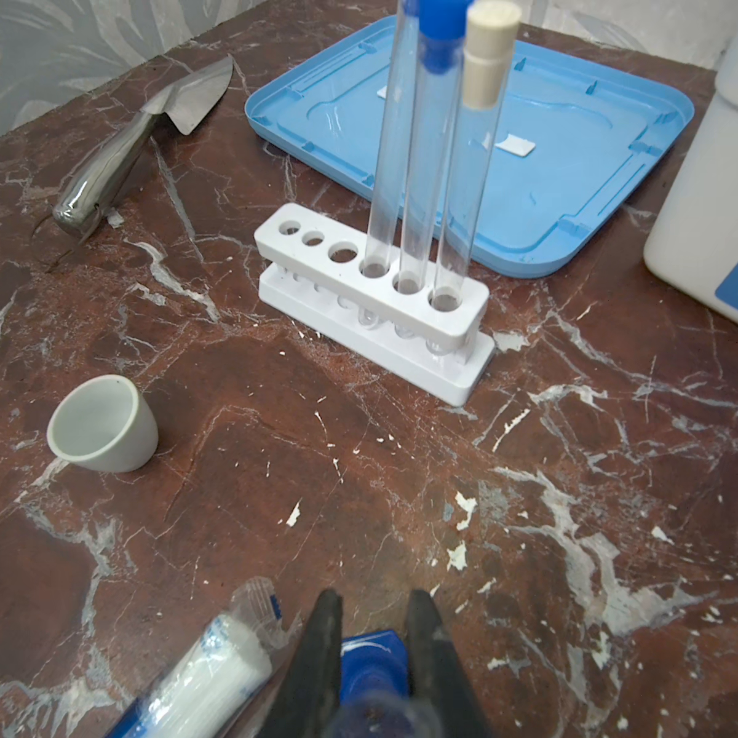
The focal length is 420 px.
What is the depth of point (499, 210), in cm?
30.9
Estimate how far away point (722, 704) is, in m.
0.163
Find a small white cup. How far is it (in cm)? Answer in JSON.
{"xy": [103, 432], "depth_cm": 22.1}
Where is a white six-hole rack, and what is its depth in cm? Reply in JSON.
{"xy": [304, 242], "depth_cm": 25.0}
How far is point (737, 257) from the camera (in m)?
0.219
